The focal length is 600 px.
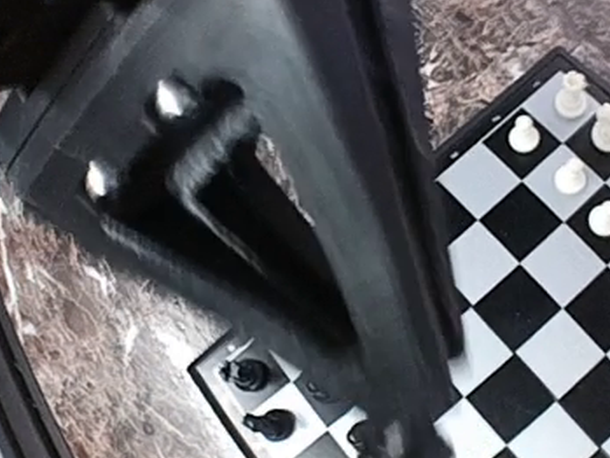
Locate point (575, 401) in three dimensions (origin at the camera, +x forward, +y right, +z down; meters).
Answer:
(0.256, 0.127, 0.083)

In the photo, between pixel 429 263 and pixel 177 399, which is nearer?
pixel 429 263

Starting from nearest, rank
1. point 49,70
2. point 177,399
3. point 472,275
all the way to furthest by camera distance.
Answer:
point 49,70 → point 472,275 → point 177,399

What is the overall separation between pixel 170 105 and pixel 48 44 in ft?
0.08

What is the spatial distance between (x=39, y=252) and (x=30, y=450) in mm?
141

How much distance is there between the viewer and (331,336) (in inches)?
4.07

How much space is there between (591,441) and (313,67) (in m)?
0.25

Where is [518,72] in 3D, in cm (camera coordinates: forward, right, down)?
(33.5, 12.6, -9.4)

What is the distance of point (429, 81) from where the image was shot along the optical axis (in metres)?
0.35

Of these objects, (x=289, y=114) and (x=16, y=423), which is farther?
(x=16, y=423)

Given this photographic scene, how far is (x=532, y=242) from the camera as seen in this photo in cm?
28.6

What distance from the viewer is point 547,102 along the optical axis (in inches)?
12.02

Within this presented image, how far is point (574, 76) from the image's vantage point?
27.7 centimetres

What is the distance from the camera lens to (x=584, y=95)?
0.29 meters

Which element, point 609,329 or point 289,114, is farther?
point 609,329

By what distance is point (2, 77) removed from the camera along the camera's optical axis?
0.09 metres

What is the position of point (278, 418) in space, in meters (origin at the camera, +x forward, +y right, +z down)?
(0.293, -0.014, 0.095)

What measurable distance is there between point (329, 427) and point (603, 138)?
20.5cm

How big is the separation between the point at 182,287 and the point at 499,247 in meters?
0.22

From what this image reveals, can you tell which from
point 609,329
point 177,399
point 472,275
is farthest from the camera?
point 177,399

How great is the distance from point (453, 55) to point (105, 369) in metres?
0.29

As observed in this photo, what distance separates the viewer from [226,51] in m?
0.07

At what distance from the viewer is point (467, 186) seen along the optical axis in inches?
12.07
